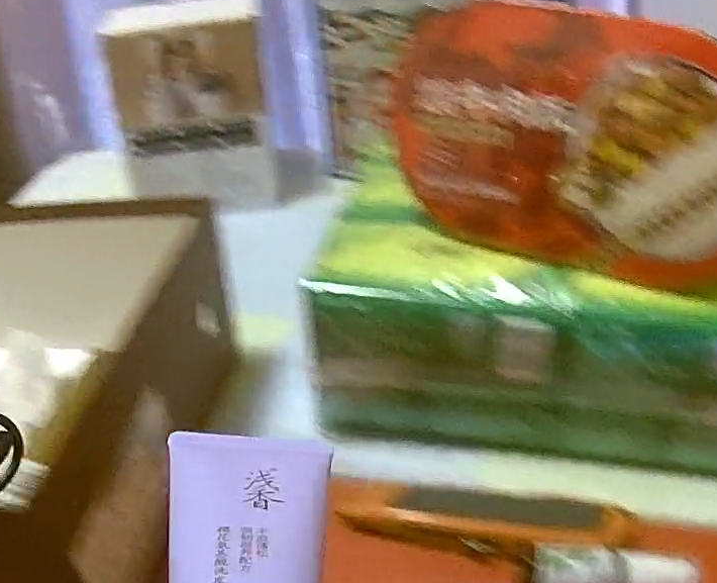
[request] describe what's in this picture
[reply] A blurry view of a cluttered white surface with a pale purple tube in front, an open brown box on the left, a green plastic-wrapped pack with a red-orange package on top, and a small box at the back.
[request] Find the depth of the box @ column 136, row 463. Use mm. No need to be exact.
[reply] 321
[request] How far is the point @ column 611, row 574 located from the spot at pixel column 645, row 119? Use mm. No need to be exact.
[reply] 213
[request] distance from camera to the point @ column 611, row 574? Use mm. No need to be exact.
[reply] 312
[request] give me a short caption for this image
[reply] Purple tube among boxes and packaged goods
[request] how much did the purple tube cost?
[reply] Can't tell from the photo.
